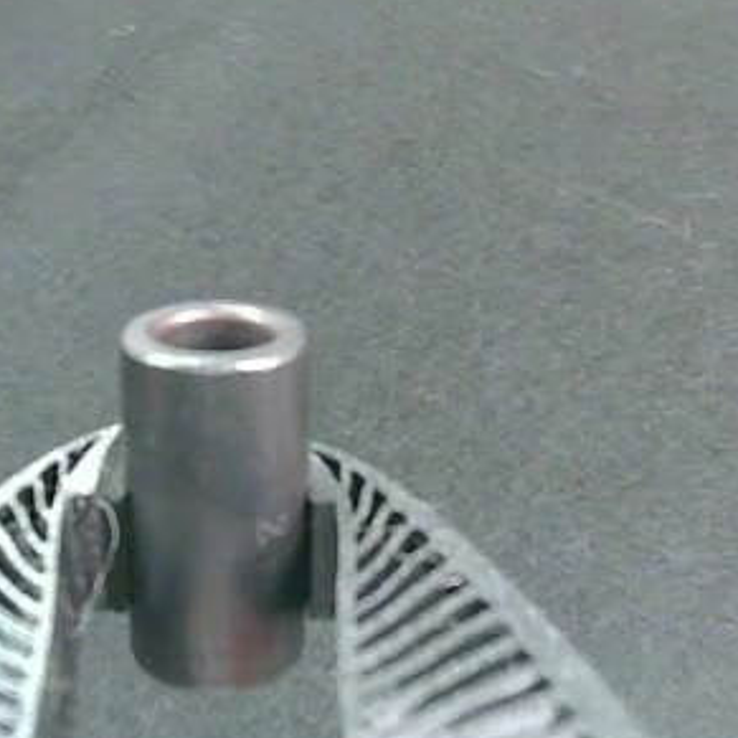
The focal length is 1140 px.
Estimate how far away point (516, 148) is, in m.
0.311
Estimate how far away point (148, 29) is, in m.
0.336
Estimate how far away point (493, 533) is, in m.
0.233
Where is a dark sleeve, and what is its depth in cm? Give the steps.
Position in the image: (211, 470)
Endpoints: (214, 300), (214, 686)
Size in the image = 686 - 300 = 386 px
Physical size ≈ 4.1 cm
Depth = focal length * physical size / size in the image = 1140 * 4.1 / 386 = 12.1 cm
